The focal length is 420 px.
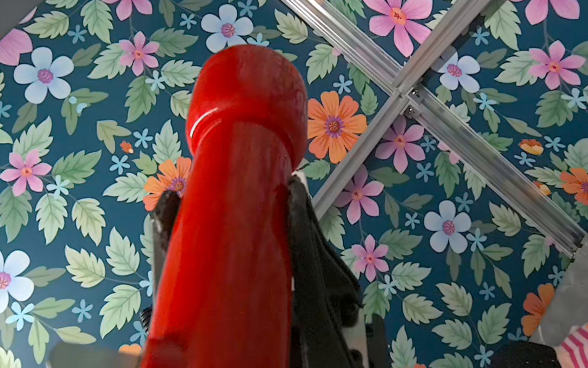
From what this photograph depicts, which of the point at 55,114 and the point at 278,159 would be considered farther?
the point at 55,114

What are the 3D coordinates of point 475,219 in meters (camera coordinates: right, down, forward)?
(0.312, 0.059, 0.712)

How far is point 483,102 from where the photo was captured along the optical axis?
25.16 inches

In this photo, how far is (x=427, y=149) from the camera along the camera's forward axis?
71.9cm

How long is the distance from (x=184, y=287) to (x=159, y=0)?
690mm

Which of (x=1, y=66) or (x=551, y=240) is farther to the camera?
(x=551, y=240)

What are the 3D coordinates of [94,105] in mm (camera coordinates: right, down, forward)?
(-307, -112, 650)

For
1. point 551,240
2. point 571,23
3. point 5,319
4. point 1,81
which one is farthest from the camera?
point 551,240

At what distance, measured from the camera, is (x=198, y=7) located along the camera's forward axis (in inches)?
27.64

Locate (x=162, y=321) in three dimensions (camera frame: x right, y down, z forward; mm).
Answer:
(-32, 32, 100)

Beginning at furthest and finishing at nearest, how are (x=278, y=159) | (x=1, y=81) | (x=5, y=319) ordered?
(x=1, y=81) > (x=5, y=319) > (x=278, y=159)

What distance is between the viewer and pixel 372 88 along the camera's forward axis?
2.366ft

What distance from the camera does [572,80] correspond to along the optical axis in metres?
0.51

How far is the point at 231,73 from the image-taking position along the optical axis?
0.15 m

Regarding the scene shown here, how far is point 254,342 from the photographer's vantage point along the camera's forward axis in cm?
9.9

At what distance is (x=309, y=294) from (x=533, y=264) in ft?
2.37

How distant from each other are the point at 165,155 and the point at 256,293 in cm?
58.1

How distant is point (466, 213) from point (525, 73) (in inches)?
9.56

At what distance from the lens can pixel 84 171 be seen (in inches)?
24.84

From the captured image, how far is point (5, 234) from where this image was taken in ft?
1.97

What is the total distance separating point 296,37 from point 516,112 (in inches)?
14.22

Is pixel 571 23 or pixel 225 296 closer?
pixel 225 296

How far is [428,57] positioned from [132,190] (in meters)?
0.47
